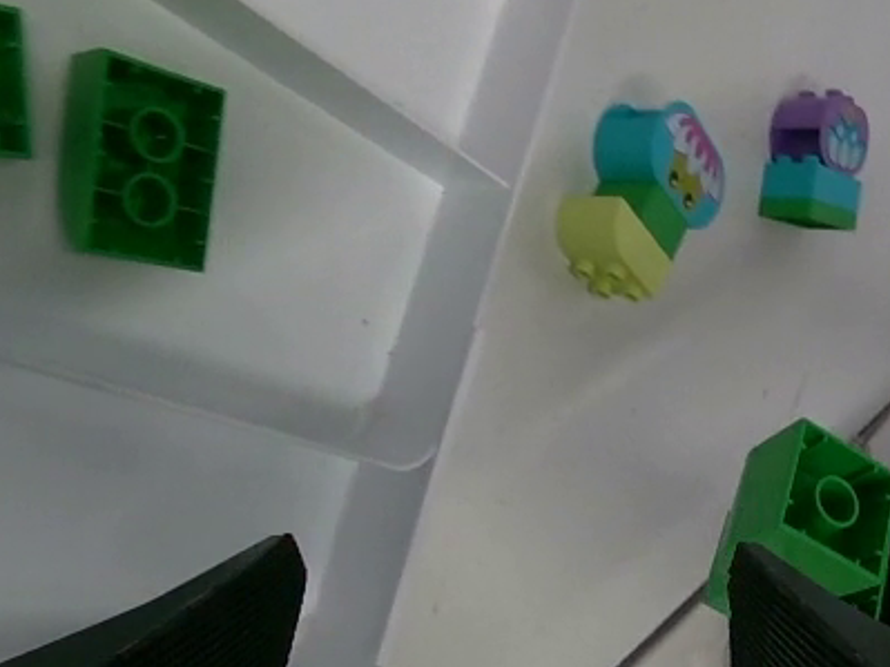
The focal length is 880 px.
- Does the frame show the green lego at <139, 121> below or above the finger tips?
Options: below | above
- above
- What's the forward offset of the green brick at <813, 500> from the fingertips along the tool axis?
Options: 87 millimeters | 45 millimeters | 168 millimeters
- 45 millimeters
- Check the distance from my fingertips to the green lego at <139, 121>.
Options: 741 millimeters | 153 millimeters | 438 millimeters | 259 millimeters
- 153 millimeters
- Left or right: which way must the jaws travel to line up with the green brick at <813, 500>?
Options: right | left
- right
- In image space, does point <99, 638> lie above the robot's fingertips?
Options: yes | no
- no
